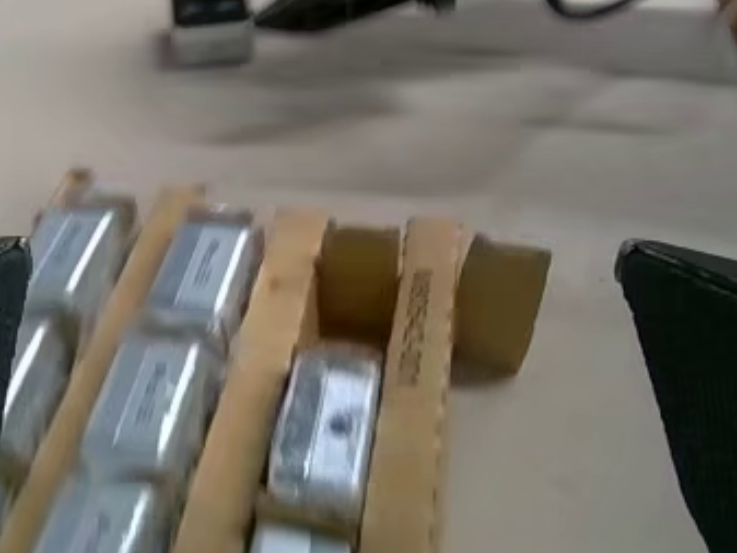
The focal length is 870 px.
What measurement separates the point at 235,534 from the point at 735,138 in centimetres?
27.6

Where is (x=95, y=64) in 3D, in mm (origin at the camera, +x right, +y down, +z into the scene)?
(-138, -108, 414)

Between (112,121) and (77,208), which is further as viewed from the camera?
(112,121)

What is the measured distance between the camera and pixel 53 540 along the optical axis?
0.198 m

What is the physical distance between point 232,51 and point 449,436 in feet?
0.754

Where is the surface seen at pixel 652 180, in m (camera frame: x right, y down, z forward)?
(0.112, -0.039, 0.359)

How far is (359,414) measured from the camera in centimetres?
22.6

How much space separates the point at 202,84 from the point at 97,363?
20.0cm

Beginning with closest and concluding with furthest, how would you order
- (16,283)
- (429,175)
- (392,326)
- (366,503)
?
(16,283), (366,503), (392,326), (429,175)

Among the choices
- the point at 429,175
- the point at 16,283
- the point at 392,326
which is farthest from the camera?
the point at 429,175

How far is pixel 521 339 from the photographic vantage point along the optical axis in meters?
0.283

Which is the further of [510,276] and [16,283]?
[510,276]

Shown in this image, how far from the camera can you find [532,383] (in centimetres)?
29.0

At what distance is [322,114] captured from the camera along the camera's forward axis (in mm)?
385

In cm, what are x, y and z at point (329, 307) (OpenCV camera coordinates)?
(-1.3, 1.0, 28.7)

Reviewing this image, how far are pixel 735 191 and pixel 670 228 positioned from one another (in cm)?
3.7

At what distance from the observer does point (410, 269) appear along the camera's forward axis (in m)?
0.273

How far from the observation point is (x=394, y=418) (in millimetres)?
237

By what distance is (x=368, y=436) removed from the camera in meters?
0.223

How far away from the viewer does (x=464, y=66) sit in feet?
1.346

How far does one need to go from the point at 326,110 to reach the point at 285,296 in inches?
5.79
